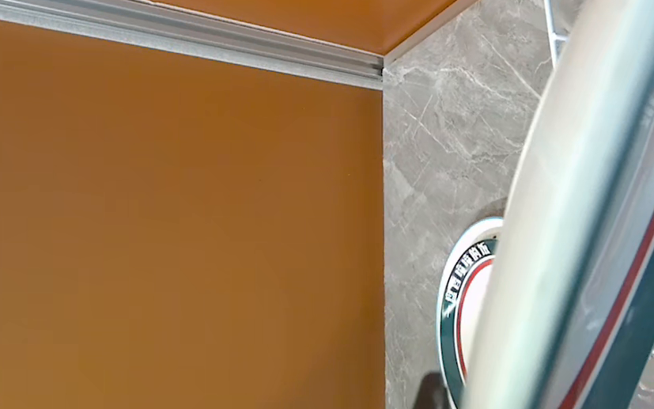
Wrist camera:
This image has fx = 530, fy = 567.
Input: Range to the spot at (145, 306)? Tell me briefly.
Output: About 72 centimeters from the camera.
Input: Range to the spot at (457, 263)? Tell me briefly.
Output: About 58 centimeters from the camera.
Input: Range to the spot at (130, 24)? Tell me briefly.
Output: About 74 centimeters from the camera.
Input: Range to the spot at (11, 346)? Tell me briefly.
Output: About 68 centimeters from the camera.
